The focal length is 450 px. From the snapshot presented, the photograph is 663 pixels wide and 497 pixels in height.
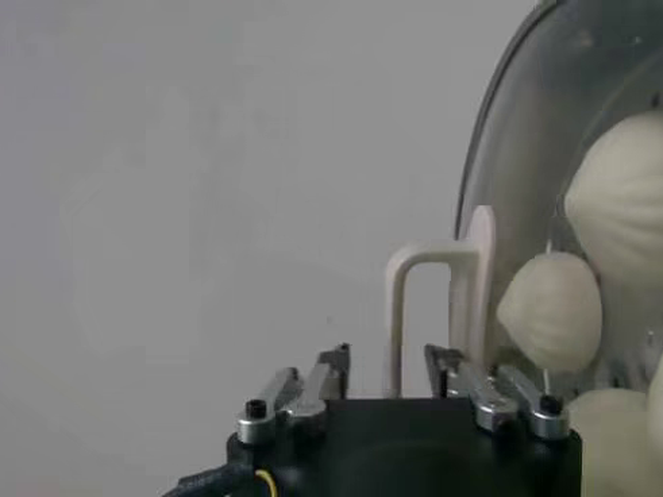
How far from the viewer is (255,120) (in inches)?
19.70

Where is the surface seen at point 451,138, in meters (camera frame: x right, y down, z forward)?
(0.136, -0.123, 0.494)

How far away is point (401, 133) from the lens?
49.6 centimetres

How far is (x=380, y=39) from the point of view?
489 mm

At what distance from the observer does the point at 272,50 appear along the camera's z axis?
49.4 cm

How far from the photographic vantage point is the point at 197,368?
52.3 cm

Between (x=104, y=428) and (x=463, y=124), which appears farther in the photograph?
(x=104, y=428)

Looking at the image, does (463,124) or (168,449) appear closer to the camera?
(463,124)

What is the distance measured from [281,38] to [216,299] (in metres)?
0.297

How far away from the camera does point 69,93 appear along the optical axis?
513 millimetres

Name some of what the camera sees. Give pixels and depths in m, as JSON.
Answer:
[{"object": "handle", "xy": [435, 292], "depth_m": 0.508}]

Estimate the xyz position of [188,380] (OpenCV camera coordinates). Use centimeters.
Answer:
(-16.5, 15.3, 52.5)

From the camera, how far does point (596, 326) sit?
0.258 meters

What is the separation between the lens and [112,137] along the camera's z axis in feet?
1.681

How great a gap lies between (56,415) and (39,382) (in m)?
0.042

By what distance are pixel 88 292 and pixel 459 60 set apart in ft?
1.623

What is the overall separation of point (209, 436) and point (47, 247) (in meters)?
0.285
